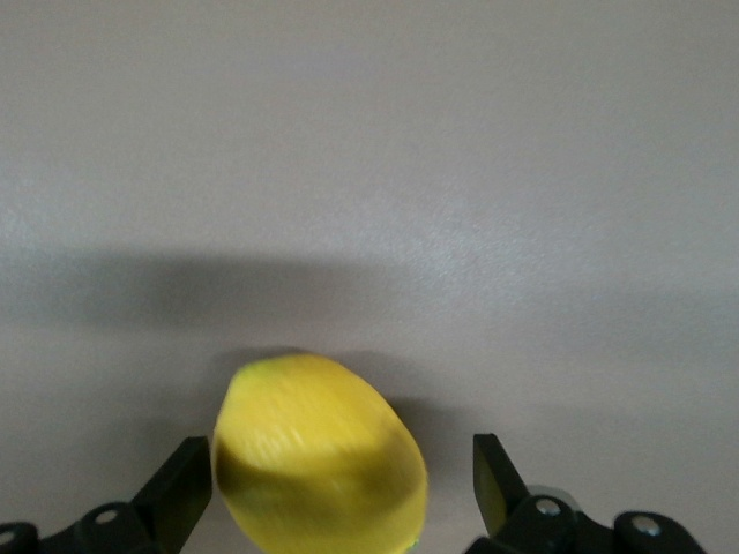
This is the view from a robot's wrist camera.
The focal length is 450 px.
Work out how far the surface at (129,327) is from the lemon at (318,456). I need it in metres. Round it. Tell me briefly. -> About 0.10 m apart.
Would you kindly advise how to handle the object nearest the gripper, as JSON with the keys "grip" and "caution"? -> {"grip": "gentle but firm, around the middle", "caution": "avoid squeezing hard, and watch for rolling"}
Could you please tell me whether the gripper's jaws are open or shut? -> The gripper's jaws are open.
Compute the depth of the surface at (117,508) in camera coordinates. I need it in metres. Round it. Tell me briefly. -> The surface at (117,508) sits about 0.11 m away.
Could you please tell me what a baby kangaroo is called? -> A joey
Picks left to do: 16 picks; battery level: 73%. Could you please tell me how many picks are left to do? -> There are 16 picks left to do.
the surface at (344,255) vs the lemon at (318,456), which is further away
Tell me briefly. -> the surface at (344,255)
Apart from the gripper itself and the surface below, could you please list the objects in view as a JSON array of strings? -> ["lemon"]
